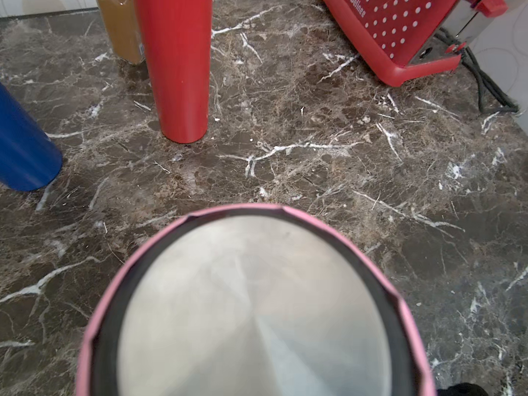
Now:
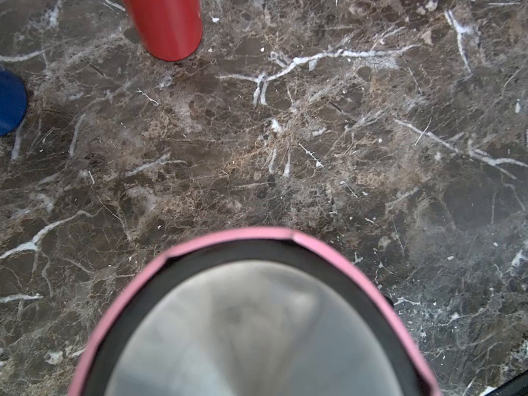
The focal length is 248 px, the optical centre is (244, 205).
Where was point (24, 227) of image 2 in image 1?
[32, 271]
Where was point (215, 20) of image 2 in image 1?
[217, 120]
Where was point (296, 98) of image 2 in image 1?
[277, 172]
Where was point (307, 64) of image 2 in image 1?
[284, 151]
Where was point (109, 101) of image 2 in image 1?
[129, 169]
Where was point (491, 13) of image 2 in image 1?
[407, 126]
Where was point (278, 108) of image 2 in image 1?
[264, 179]
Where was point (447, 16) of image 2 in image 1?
[378, 126]
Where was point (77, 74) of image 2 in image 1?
[106, 149]
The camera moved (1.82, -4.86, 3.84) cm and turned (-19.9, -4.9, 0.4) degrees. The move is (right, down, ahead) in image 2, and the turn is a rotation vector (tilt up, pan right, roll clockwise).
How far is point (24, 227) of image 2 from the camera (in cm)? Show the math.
Same point in image 1: (32, 271)
Lens distortion: small
Corrected for the turn = (32, 271) rotated by (19.9, 4.9, -0.4) degrees = (72, 183)
Disparity in x = 72 − 24 = 48 px
Pixels from centre = 72 − 244 = -172 px
Depth = (focal length × move right − pixels from centre × move ahead) ÷ disparity = (248 × 1.82 − (-172) × 3.84) ÷ 48 = (451.36 − (-660.48)) ÷ 48 = 1111.84 ÷ 48 = 23.2 cm
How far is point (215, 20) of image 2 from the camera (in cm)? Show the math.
Same point in image 1: (217, 120)
Lens distortion: small, but non-square pixels can throw off triangulation
Depth ≈ 26.0 cm
